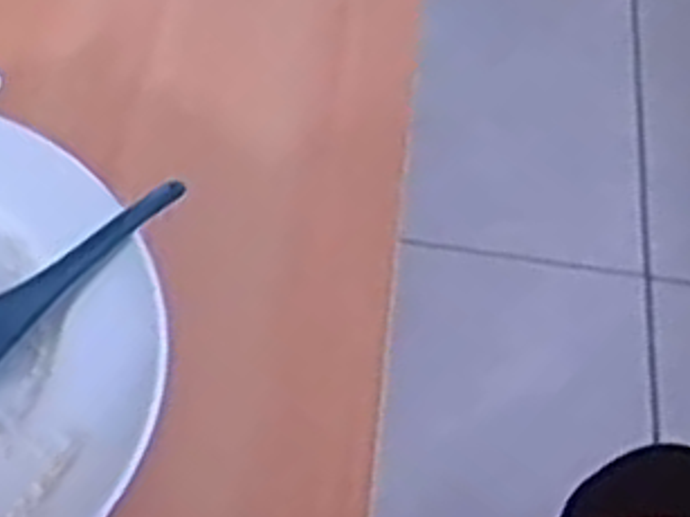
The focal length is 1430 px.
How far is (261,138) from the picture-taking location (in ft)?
1.394

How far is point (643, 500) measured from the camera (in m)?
0.724

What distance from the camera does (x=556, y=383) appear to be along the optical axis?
1.248 m

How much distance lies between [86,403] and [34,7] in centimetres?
15.8

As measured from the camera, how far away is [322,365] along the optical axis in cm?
38.5

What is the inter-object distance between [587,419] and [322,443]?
35.32 inches

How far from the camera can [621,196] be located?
4.453ft

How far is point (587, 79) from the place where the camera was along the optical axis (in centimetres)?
142.8

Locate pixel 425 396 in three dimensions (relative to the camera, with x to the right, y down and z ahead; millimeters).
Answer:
(65, 113, 1198)

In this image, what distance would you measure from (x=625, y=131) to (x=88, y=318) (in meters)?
1.090

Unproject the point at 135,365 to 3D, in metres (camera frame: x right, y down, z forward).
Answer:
(-0.052, 0.026, 0.353)

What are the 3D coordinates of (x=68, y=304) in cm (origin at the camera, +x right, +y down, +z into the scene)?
(-7.3, 1.2, 37.2)

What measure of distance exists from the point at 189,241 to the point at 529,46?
3.575 feet

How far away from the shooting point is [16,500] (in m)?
0.333

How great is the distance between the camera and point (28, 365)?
36.2cm

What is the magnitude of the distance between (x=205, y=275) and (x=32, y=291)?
0.164ft

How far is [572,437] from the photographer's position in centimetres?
122.7
